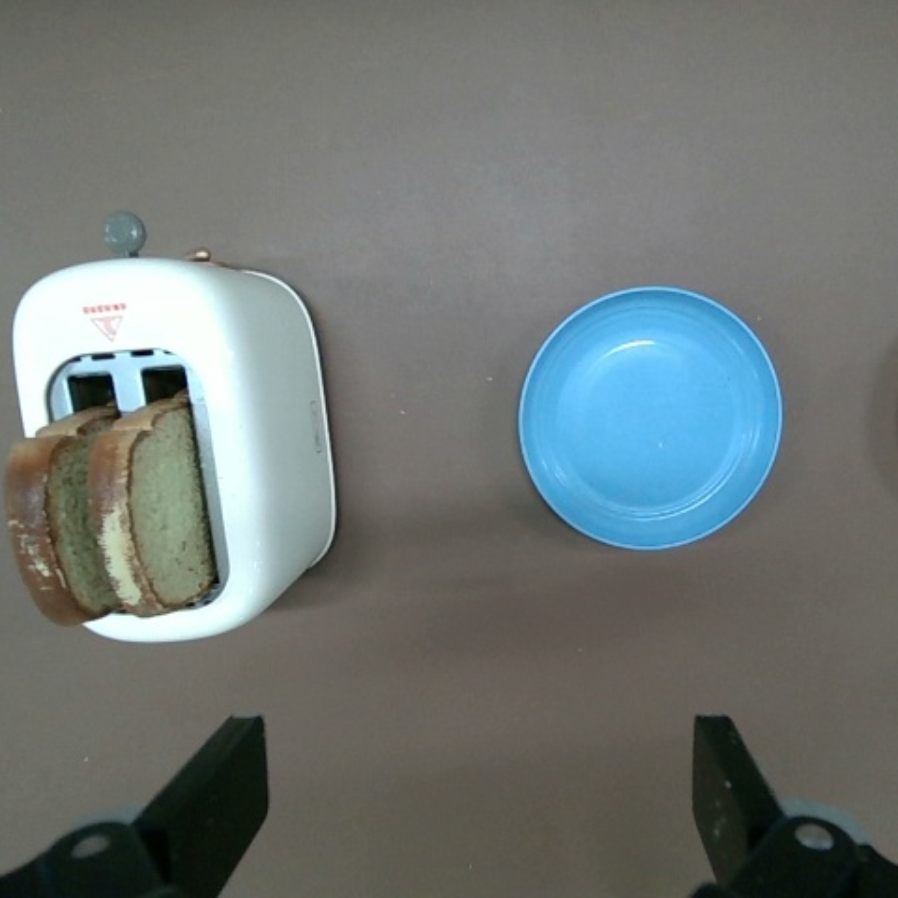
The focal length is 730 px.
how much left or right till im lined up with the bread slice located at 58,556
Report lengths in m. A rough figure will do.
0.22 metres to the left
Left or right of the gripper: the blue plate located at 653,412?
Right
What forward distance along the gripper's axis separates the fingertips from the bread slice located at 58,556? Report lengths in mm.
186 millimetres
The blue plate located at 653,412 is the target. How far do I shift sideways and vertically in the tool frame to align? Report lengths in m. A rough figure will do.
0.11 metres to the right / 0.06 metres up
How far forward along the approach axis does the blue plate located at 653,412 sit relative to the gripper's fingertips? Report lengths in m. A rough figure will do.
0.41 metres
